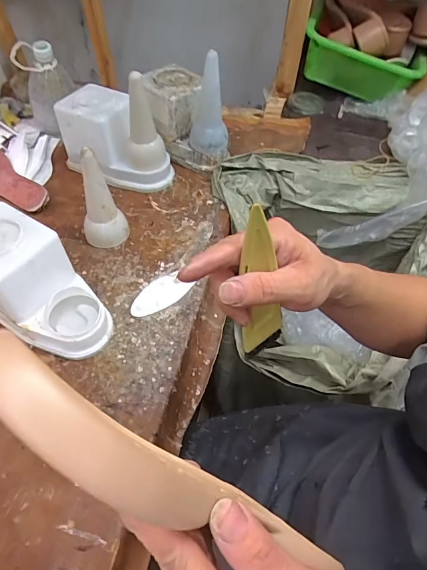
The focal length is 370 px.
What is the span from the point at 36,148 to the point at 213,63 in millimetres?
392

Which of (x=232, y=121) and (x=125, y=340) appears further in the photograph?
(x=232, y=121)

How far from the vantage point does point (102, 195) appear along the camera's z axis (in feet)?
1.79

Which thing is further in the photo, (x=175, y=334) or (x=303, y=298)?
(x=175, y=334)

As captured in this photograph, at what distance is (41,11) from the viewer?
3.232ft

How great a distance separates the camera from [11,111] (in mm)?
804

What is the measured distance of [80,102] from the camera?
641 millimetres

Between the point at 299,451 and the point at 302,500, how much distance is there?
0.10m

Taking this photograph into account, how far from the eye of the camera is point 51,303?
17.87 inches

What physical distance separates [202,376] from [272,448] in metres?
0.14

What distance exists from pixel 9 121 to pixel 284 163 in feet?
1.93

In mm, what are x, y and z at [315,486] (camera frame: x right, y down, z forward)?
(109, 218, 397)

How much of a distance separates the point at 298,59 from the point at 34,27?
0.67m

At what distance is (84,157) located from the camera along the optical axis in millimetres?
503

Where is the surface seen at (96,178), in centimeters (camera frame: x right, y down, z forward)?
(-16.2, -14.6, 52.0)

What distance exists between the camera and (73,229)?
2.020 feet

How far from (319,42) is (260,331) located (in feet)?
2.35

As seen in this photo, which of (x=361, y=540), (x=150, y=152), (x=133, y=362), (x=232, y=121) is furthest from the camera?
(x=232, y=121)

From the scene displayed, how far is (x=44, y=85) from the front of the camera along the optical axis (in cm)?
72.6

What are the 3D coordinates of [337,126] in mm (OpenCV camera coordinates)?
(253, -323, 804)

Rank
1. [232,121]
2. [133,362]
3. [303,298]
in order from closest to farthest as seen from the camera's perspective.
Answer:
[303,298]
[133,362]
[232,121]

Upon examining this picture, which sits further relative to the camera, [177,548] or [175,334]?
[175,334]

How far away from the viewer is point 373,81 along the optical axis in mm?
797
